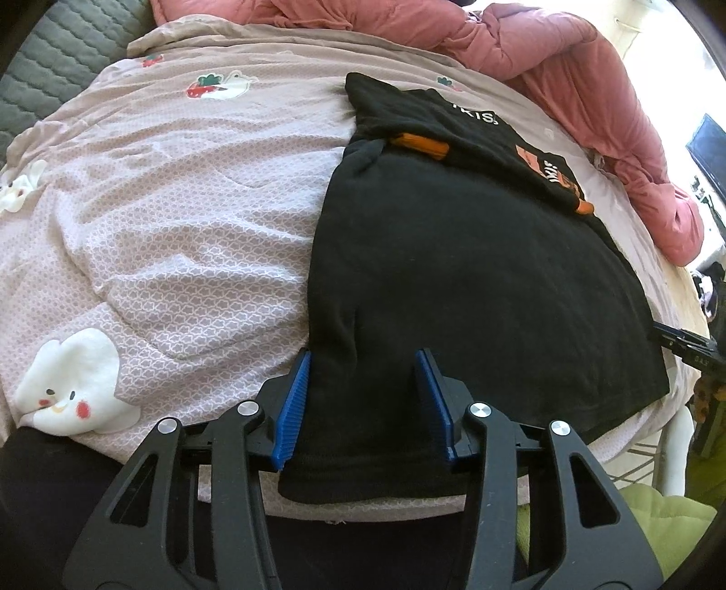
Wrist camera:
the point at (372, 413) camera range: 10.3 cm
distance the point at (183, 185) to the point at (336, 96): 23.6 cm
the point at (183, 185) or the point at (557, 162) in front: the point at (183, 185)
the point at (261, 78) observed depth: 27.6 cm
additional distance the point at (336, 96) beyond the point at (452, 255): 12.8 cm
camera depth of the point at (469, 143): 23.3 cm
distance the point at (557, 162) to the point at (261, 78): 47.7 cm
